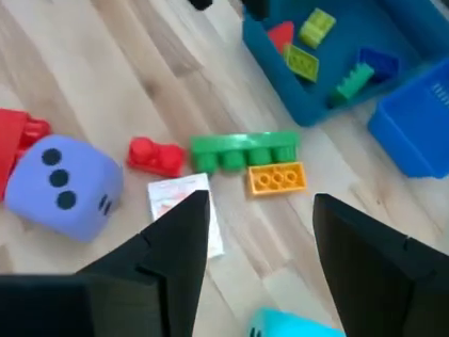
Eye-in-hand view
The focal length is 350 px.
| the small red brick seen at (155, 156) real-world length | 60 millimeters |
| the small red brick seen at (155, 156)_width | 36 millimeters |
